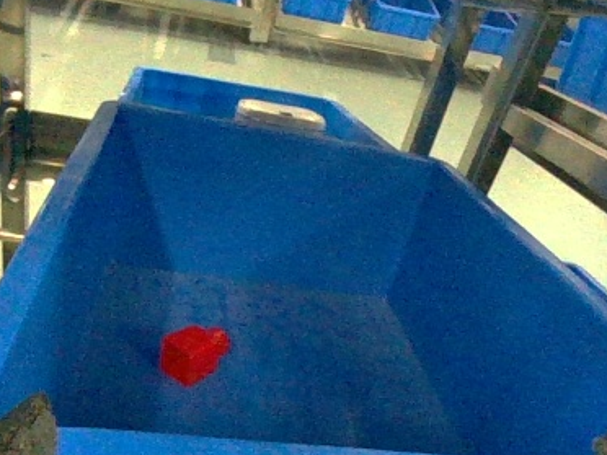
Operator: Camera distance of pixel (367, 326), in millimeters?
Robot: Approximately 681 mm.
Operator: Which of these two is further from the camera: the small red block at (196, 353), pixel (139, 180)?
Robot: My answer is pixel (139, 180).
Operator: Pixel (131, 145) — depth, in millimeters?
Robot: Maybe 630 mm.
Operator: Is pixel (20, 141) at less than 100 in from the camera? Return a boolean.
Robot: true
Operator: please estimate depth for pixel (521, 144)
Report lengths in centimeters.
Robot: I'd estimate 103.2 cm.
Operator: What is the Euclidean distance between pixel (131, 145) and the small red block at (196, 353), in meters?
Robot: Roughly 0.229 m in a straight line.
